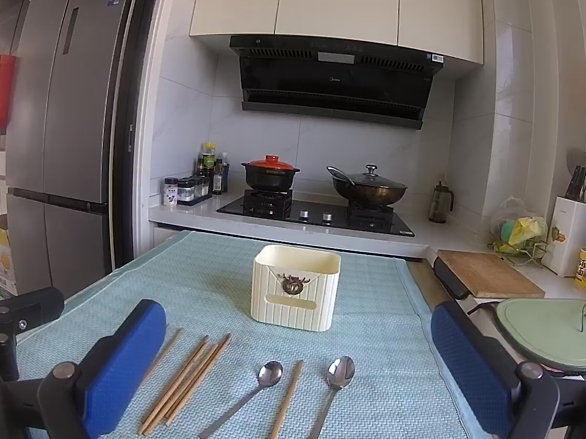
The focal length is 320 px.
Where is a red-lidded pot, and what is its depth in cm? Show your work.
Location: (271, 175)
Edges: (245, 173), (294, 173)
Span in pixels = 294 - 245 = 49 px
Actual span ≈ 20.5 cm
Depth = focal length · actual span / span in pixels = 320 · 20.5 / 49 = 133.9 cm
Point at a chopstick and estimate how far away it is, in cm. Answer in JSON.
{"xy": [297, 369], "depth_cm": 47.0}
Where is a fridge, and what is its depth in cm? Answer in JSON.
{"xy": [64, 89], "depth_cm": 106.3}
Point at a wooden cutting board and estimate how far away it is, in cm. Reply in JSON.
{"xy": [481, 272], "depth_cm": 74.3}
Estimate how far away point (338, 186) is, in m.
1.308
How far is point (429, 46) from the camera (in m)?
1.104
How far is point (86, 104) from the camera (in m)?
1.055
